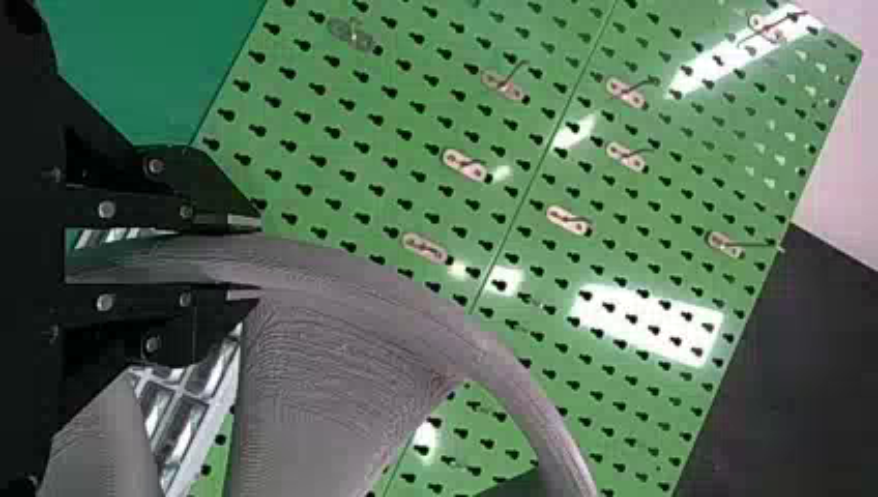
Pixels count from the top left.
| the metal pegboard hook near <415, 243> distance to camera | 63 cm |
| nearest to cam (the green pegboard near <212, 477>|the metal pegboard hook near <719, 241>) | The green pegboard |
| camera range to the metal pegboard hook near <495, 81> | 65 cm |
